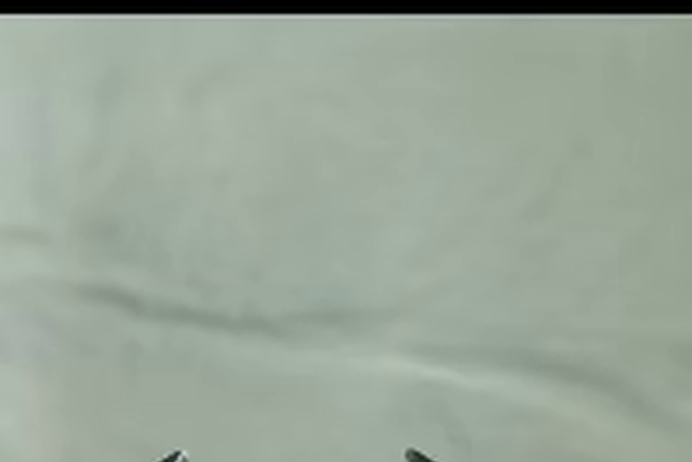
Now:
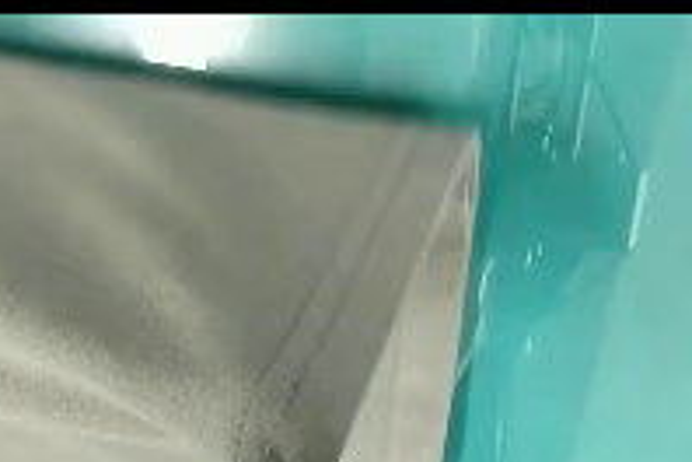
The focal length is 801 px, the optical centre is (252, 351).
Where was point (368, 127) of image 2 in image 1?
out of view
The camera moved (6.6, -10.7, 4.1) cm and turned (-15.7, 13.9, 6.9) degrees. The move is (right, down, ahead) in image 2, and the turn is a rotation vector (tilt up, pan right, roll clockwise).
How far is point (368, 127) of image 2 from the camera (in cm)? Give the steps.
Match in image 1: out of view, so can't triangulate
Depth ~ 22.2 cm
